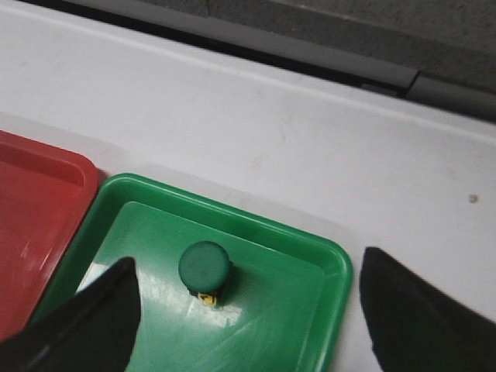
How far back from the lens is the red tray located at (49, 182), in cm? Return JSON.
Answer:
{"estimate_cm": 39.7}
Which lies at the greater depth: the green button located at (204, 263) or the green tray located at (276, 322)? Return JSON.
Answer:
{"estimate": "green tray"}
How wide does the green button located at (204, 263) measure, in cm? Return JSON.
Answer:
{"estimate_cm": 3.7}
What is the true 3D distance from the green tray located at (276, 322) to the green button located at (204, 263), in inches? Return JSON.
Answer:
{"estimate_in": 4.1}
